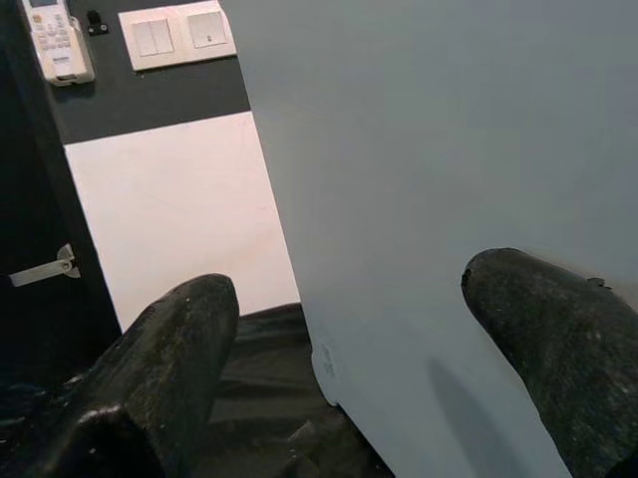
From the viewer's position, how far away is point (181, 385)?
68mm

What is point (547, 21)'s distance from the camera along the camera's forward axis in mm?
87

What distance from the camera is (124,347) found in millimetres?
66

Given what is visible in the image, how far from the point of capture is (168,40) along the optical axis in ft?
1.915

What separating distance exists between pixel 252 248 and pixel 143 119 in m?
0.252

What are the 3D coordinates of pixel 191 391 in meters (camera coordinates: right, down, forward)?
(-0.023, 0.027, 0.072)

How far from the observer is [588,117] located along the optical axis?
0.084m

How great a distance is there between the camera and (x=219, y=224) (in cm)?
64.4

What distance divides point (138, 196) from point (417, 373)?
1.814 feet

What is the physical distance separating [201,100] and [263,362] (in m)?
0.388

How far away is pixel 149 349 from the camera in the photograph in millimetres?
65

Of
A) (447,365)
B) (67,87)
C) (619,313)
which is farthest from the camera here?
(67,87)

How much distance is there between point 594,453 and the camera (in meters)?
0.062

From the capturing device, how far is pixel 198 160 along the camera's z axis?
618 millimetres

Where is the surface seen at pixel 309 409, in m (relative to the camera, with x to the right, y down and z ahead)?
(-0.014, 0.164, 0.386)

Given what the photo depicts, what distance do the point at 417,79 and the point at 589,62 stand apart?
0.057 m

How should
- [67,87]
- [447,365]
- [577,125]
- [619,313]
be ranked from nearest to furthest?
[619,313]
[577,125]
[447,365]
[67,87]

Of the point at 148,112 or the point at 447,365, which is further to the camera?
the point at 148,112

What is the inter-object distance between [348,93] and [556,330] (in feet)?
0.431

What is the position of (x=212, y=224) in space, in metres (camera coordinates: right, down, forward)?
(-0.175, -0.021, 0.642)

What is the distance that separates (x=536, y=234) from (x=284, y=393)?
0.371m

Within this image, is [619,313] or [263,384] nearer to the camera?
[619,313]

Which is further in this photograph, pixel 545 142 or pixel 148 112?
pixel 148 112
